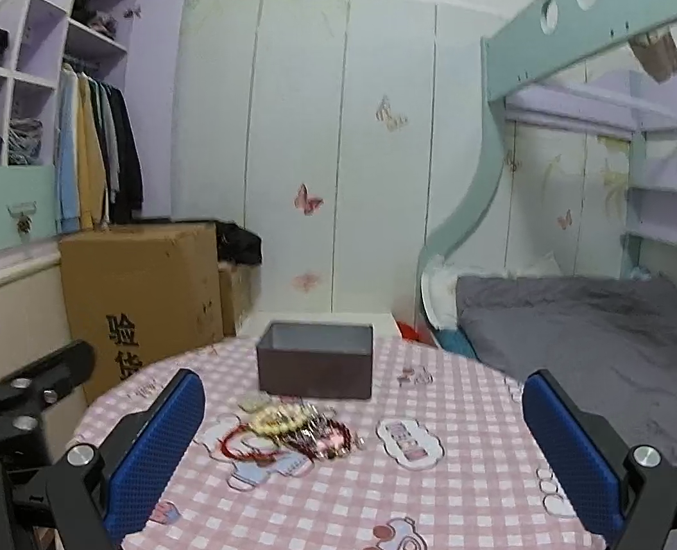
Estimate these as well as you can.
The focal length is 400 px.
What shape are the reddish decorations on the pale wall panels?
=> Butterfly-shaped
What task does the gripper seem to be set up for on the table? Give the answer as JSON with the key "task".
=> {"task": "putting the bracelets into the open container"}
Compare point (325, 476) with point (537, 174): which one is closer to the camera? Reply in plain English.
=> Comparing point (325, 476) and point (537, 174), the smaller distance from the camera belongs to point (325, 476).
Could you figure out which of the box located at (316, 369) and point (308, 307) is farther away? Reply in plain English.
=> Seen from the camera, of the box located at (316, 369) and point (308, 307) the further one is point (308, 307).
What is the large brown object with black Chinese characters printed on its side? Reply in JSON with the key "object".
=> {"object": "cardboard box"}
Which has the lower depth value, the grey mattress located at (620, 329) or point (361, 178)? Reply in plain English.
=> Out of the grey mattress located at (620, 329) and point (361, 178), closest to the camera is the grey mattress located at (620, 329).
